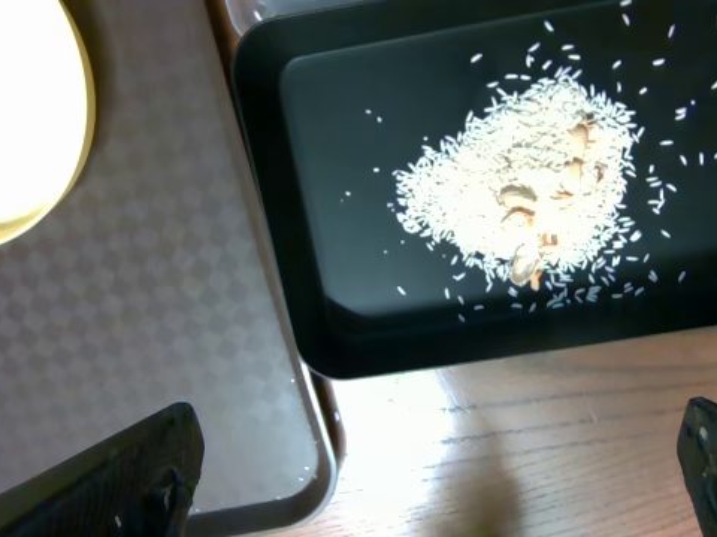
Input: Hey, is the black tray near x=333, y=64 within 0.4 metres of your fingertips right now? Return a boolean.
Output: true
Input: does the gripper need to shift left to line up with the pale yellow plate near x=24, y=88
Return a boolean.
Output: true
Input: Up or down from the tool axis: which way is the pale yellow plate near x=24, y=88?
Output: up
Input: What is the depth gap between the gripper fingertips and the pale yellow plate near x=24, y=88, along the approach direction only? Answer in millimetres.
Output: 215 millimetres
